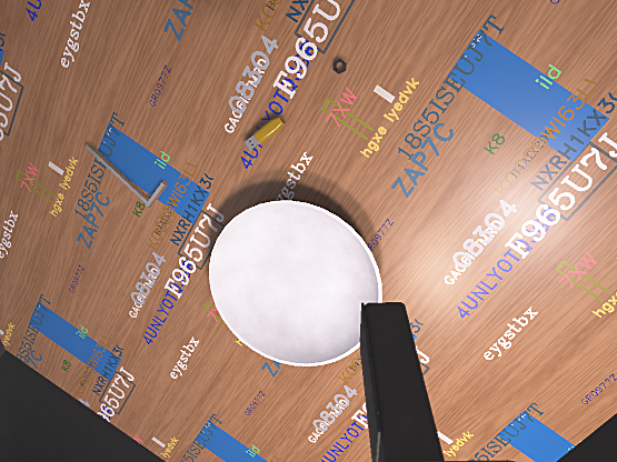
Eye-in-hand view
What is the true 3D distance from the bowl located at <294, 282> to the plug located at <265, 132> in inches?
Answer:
They're about 5.4 in apart.
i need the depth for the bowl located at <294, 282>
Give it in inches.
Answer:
I'd say 16.8 in.
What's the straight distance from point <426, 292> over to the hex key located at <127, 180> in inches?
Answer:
11.5 in or so.
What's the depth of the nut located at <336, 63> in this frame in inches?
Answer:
Depth: 14.2 in.
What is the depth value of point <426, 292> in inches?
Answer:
The camera is 15.7 in from point <426, 292>.
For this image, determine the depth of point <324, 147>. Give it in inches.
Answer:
That's 15.2 in.
